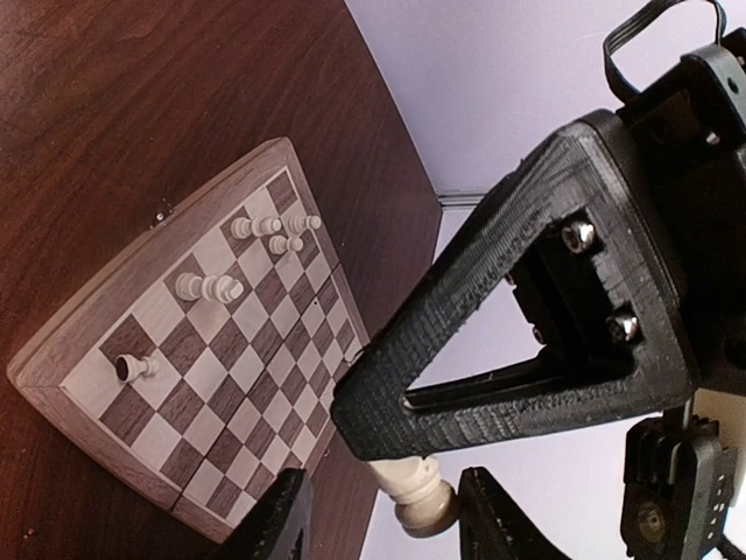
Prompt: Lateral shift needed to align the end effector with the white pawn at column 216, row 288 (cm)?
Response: 10 centimeters to the left

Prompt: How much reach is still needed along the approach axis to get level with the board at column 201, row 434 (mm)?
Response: 121 millimeters

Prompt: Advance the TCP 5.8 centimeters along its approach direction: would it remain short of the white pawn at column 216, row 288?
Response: yep

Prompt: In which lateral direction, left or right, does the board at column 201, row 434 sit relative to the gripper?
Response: left

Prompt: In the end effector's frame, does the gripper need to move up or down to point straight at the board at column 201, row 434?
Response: down

